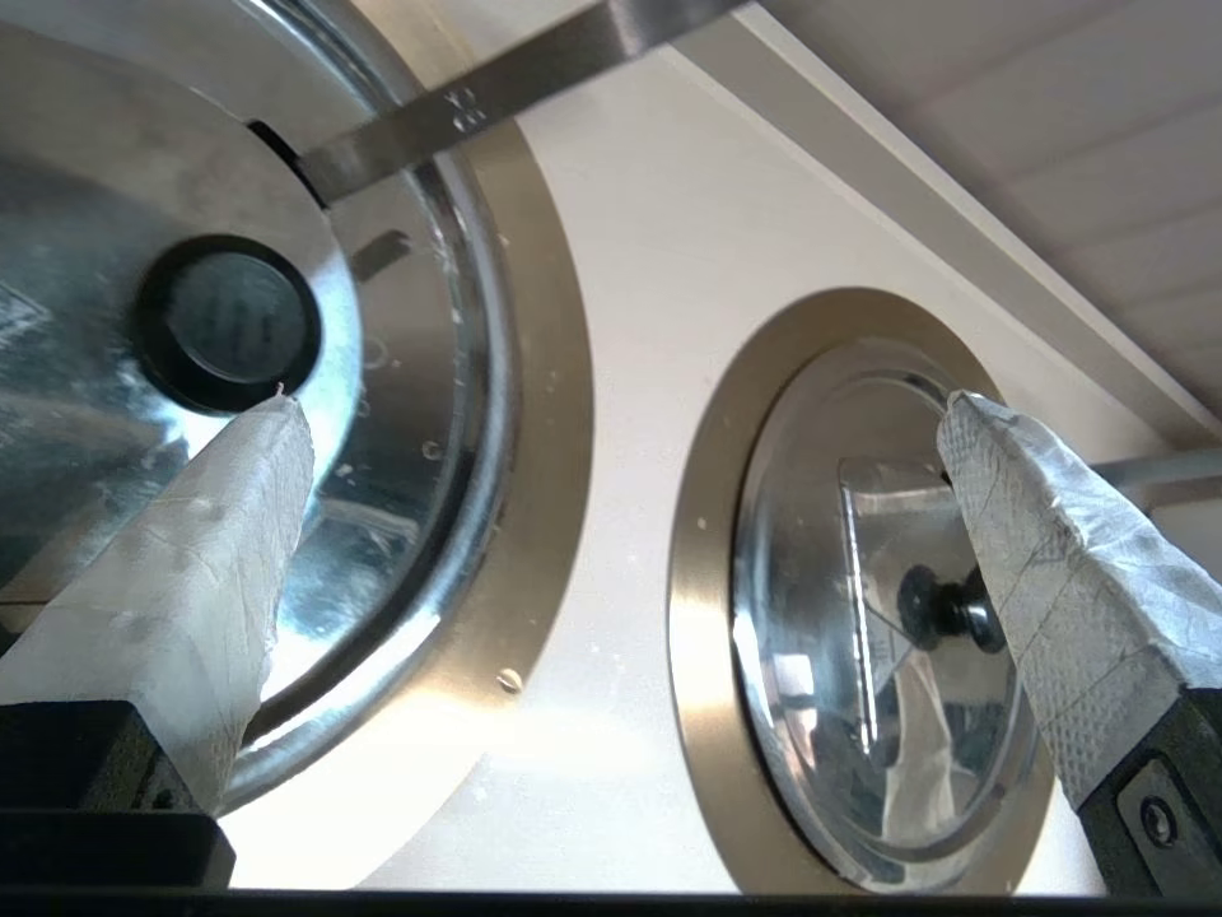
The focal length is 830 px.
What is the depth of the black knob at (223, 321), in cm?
21.1
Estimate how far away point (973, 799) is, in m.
0.378
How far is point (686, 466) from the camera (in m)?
0.321
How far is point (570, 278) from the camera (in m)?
0.294
